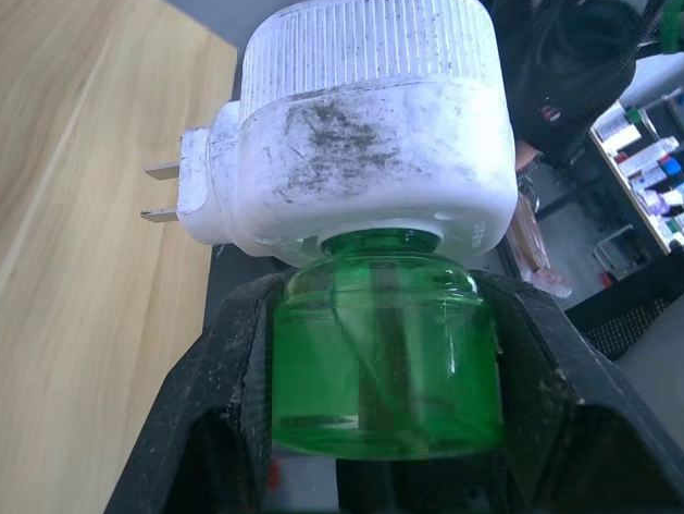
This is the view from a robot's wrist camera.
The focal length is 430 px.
Q1. Does the camera see the point at (x=427, y=41) at a greater distance than the point at (x=178, y=281)? (yes/no)
A1. no

Q2. How far apart are the point at (x=430, y=321) and the point at (x=465, y=293) in real space, point to point?
A2. My estimate is 0.9 cm.

Q3. Guess how far the point at (x=430, y=321) is from the lens.
A3. Approximately 7.0 cm.

Q4. Could you estimate how far the point at (x=465, y=293) is from the camera?
A4. Roughly 7.4 cm.

Q5. Could you estimate how far the point at (x=420, y=58) is from the camera?
A5. Depth: 7.4 cm.

Q6. Find the distance between the point at (x=512, y=315) and the camera.
A6. It's 7.2 cm away.

